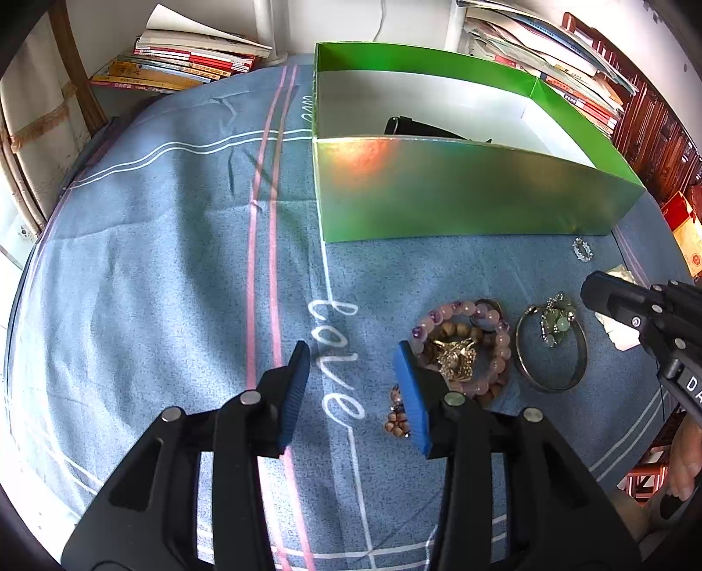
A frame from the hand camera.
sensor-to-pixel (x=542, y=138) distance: 24.1 centimeters
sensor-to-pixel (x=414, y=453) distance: 10.8 centimeters
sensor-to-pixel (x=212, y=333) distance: 13.4 centimeters
